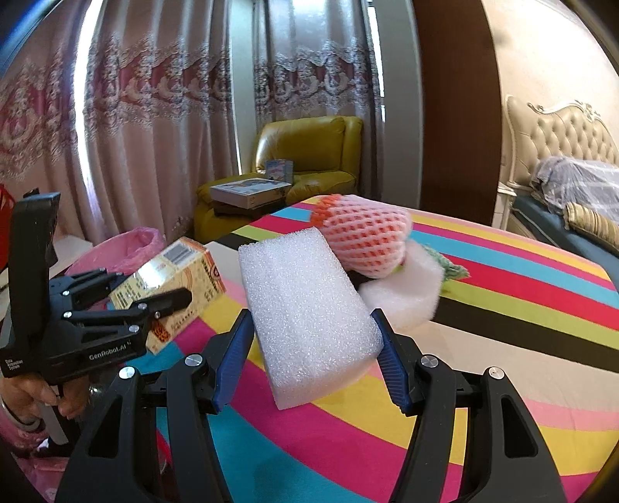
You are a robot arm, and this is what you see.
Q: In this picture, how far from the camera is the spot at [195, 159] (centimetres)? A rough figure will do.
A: It's roughly 140 centimetres from the lens.
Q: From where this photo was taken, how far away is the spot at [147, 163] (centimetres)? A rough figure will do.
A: The camera is 102 centimetres from the spot at [147, 163].
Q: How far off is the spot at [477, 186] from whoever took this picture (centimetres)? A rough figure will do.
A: About 61 centimetres from the camera.
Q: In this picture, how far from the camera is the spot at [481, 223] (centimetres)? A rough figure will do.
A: I'd estimate 65 centimetres.
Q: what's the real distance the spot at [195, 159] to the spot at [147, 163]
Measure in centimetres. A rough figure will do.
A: Looks like 42 centimetres.
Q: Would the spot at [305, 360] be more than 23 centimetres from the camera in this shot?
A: No
